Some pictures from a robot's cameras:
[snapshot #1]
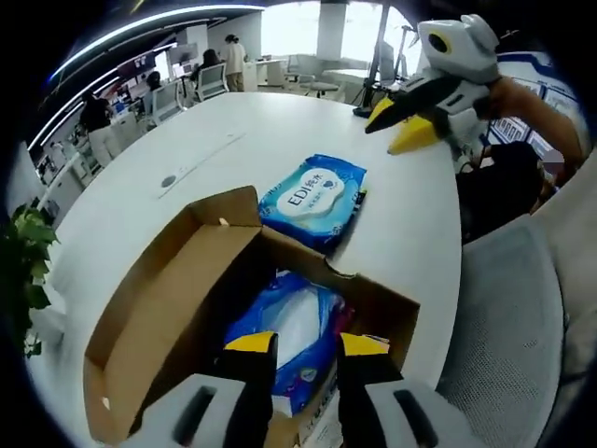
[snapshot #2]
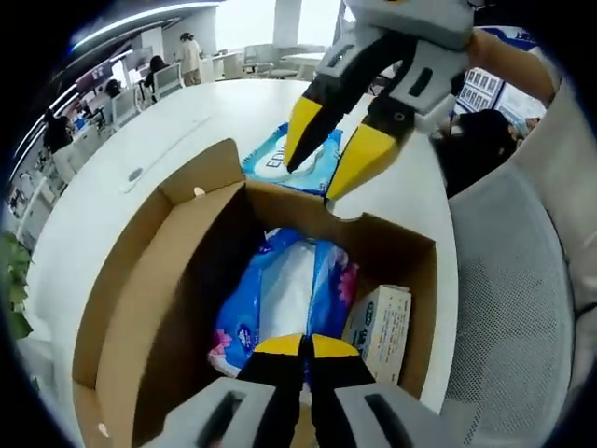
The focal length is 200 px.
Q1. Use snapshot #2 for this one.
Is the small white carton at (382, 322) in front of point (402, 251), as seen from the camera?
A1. Yes

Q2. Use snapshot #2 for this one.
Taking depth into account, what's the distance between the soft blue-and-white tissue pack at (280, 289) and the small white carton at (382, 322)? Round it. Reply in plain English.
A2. ~7cm

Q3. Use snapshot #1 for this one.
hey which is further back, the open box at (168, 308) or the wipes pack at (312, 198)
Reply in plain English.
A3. Farther: the wipes pack

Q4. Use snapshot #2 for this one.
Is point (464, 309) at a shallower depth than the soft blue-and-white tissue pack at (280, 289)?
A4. No

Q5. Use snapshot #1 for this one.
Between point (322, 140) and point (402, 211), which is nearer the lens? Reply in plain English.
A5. Point (402, 211) sits closer.

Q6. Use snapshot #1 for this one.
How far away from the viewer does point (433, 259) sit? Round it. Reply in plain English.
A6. The depth is 26cm.

